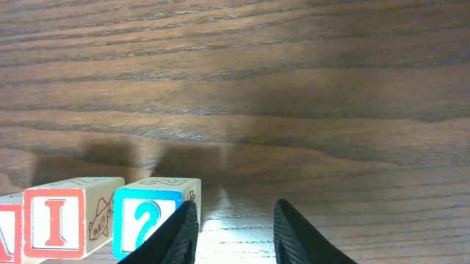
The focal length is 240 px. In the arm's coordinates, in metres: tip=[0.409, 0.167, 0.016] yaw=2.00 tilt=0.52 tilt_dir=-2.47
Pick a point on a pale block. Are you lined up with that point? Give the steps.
Pale block: pixel (12, 241)
Where the gripper would land: (239, 203)
Offset right in the image ≈ -0.095 m
Offset up in the image ≈ -0.013 m
Image right, in the arm's axes = (cos(yaw), sin(yaw)) = (cos(2.00), sin(2.00)) = (-0.416, 0.909)
Image up, in the arm's axes = (-sin(yaw), cos(yaw)) = (-0.909, -0.416)
Move = offset right · image right + offset up · image up = -0.095 · (-0.416, 0.909) + (-0.013) · (-0.909, -0.416) = (0.051, -0.081) m
New position = tip + move = (0.409, 0.167) + (0.051, -0.081) = (0.460, 0.086) m
Length of the move = √(0.051² + (-0.081)²) = 0.096 m
Lined up (within 0.02 m)? 0.096 ≥ 0.02, so no
